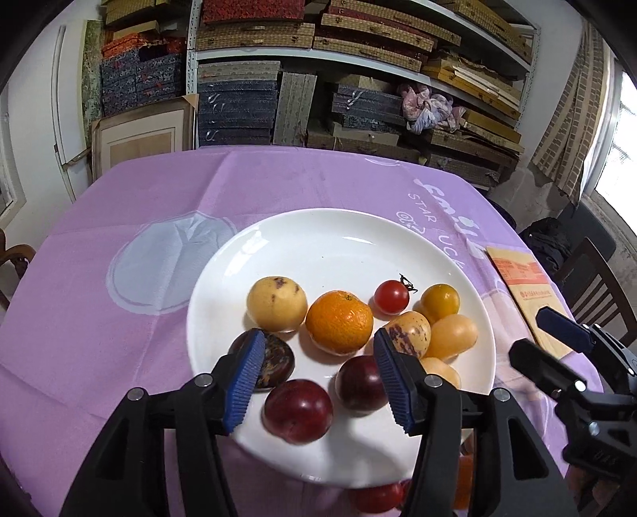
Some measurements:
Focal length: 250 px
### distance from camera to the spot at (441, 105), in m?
That's 0.929 m.

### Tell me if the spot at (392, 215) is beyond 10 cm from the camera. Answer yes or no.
yes

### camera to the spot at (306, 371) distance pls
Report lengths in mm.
It's 170 mm away.

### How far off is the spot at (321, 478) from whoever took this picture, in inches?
About 3.8 in from the camera.

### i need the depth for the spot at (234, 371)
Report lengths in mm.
Approximately 82 mm.

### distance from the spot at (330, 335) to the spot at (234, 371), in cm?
Close to 8.0 cm.

